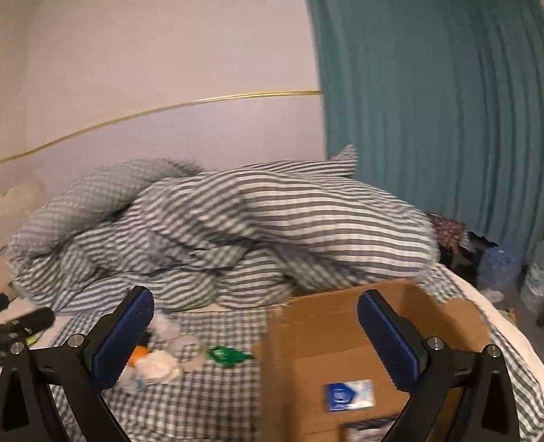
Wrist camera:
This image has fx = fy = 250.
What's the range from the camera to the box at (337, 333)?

Approximately 40 cm.

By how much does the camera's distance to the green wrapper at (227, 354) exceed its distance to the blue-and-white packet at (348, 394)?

Approximately 11 cm.

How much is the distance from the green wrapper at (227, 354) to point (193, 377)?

Approximately 8 cm.

